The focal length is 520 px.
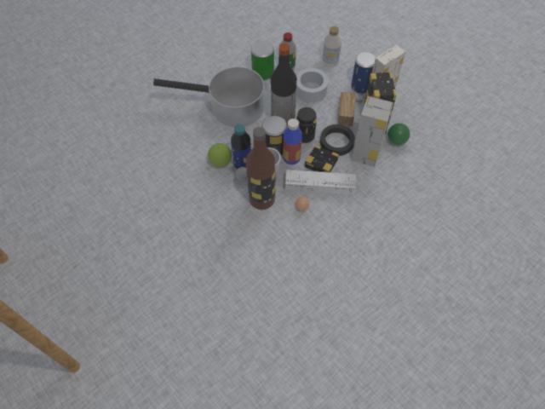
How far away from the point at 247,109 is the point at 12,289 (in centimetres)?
81.6

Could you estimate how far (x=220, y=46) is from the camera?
182.6 cm

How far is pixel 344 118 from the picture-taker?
1.607 metres

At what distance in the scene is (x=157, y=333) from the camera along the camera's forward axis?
1.296m

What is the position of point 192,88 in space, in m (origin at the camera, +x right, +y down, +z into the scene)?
(-0.246, -0.355, 1.590)

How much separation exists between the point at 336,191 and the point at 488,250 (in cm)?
43.9

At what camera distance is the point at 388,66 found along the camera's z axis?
5.015ft

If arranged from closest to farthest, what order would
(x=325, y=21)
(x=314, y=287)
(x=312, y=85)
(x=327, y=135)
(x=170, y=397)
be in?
(x=170, y=397), (x=314, y=287), (x=327, y=135), (x=312, y=85), (x=325, y=21)

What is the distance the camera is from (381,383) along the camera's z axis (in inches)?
48.44

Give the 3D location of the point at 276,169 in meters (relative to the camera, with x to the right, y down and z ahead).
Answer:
(0.011, -0.097, 1.463)

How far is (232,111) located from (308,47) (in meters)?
0.444

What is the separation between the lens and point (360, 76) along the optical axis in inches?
64.59

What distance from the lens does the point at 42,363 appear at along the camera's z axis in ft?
4.134

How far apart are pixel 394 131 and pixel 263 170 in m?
0.468

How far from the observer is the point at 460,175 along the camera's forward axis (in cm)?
153.7

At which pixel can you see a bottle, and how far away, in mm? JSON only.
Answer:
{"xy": [331, 48], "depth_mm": 1698}

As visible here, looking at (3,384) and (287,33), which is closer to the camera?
(3,384)

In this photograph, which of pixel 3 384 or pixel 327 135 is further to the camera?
pixel 327 135
